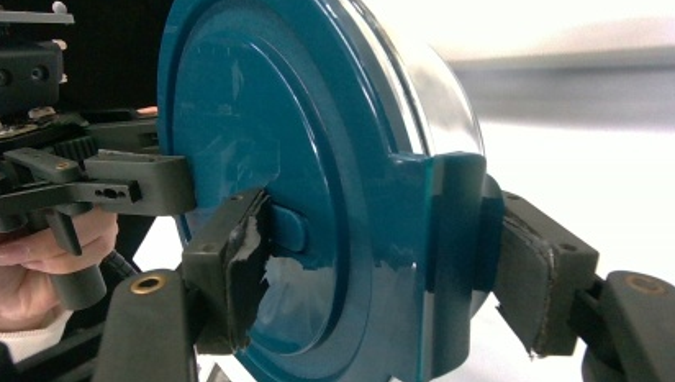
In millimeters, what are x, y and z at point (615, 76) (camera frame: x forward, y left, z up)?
(208, -164, 68)

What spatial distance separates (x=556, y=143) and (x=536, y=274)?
7.03 inches

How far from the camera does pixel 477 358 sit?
19.5cm

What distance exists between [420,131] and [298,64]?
1.28 inches

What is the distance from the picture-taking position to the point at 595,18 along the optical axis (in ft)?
0.705

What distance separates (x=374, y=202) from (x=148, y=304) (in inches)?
1.77

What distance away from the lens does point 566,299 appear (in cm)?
6.7

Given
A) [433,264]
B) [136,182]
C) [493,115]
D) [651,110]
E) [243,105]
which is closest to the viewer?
[433,264]

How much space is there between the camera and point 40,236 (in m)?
0.193

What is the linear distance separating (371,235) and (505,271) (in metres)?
0.032

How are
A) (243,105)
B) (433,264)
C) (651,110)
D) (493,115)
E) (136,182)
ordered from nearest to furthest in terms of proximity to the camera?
(433,264)
(243,105)
(136,182)
(651,110)
(493,115)

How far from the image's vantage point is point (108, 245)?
22.2cm

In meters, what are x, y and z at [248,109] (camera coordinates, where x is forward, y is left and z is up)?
(0.100, 0.025, 0.023)

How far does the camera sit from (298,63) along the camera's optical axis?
8.2 cm

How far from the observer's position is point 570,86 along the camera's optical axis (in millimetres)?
222

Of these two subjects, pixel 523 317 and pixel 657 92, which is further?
pixel 657 92

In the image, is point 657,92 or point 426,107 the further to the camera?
point 657,92

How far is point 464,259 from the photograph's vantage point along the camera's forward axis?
7.1 centimetres

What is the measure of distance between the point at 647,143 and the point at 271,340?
211 mm

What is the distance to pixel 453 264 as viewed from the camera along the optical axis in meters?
0.070

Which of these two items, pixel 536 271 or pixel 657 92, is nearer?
pixel 536 271

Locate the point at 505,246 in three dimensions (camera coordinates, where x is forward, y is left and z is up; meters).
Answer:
(0.080, -0.038, -0.013)

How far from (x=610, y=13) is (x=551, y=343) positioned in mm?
231
